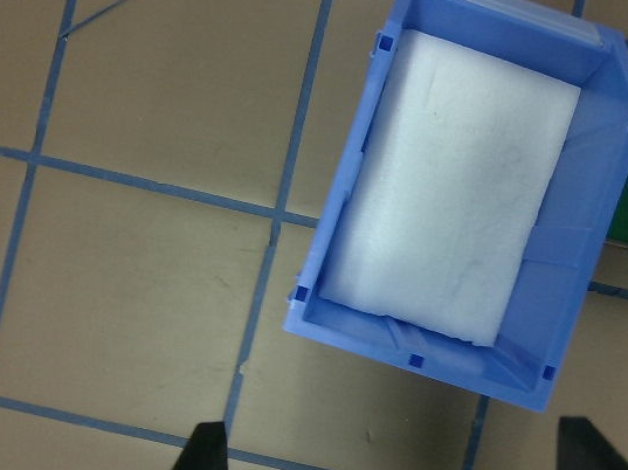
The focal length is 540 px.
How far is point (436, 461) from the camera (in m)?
0.533
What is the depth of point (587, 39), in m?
0.462
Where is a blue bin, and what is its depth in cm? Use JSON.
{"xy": [570, 49], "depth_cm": 47.0}
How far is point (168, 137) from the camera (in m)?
0.522
